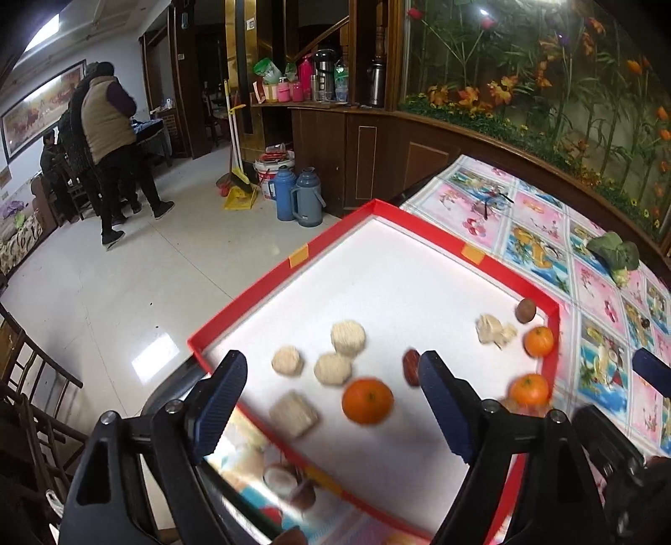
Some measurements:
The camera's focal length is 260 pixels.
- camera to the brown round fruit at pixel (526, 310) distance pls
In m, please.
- 0.210 metres
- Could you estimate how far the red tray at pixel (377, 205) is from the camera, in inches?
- 11.9 inches
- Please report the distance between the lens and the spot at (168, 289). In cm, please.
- 127.7 centimetres
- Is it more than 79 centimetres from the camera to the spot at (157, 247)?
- yes
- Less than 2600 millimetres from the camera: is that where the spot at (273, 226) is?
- yes
